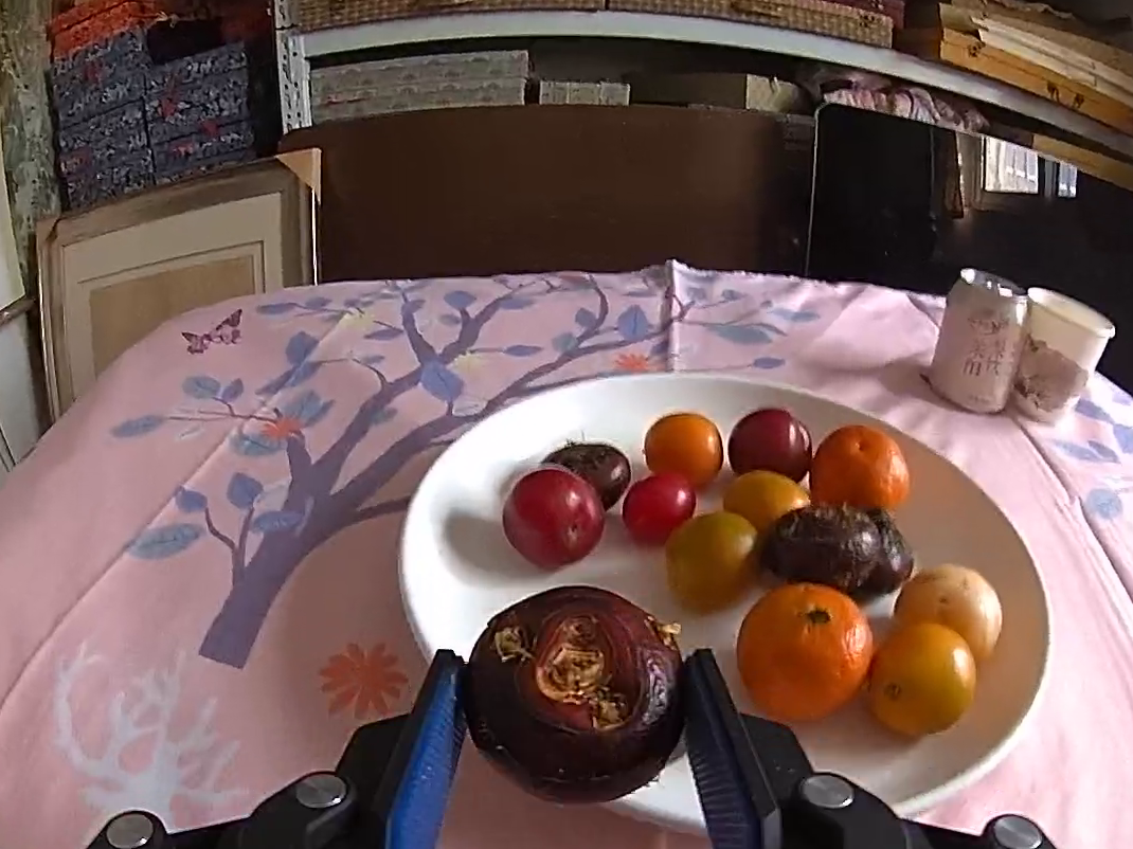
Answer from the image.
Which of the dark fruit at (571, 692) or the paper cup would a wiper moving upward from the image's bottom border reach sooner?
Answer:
the dark fruit
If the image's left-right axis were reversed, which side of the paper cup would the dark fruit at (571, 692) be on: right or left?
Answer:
right
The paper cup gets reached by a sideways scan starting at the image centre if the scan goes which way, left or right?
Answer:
right
